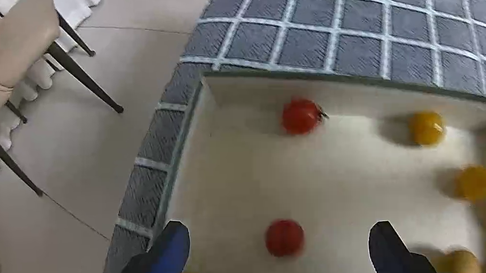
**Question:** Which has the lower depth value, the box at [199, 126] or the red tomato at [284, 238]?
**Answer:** the red tomato

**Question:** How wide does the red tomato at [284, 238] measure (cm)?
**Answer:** 2.0 centimeters

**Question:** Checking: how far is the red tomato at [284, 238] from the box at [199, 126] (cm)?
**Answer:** 8.0 centimeters

